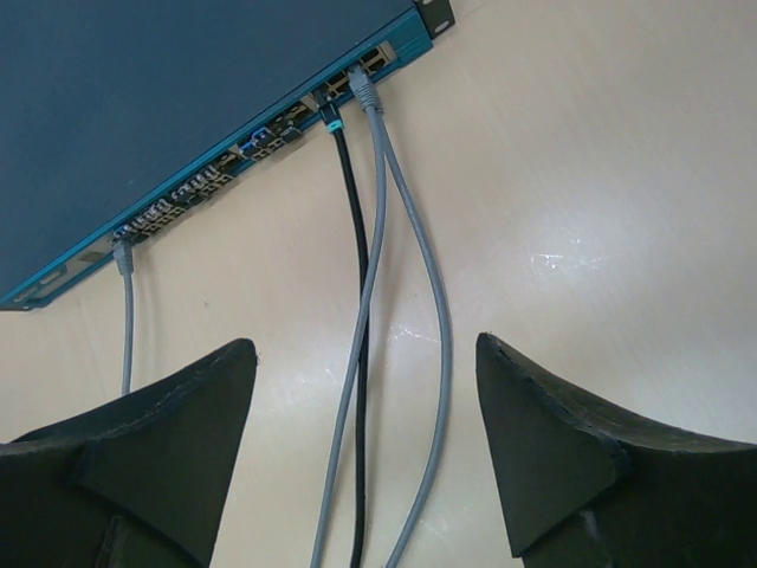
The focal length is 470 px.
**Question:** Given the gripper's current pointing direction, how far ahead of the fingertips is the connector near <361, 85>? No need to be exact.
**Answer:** 23 cm

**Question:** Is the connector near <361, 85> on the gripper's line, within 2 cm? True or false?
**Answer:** false

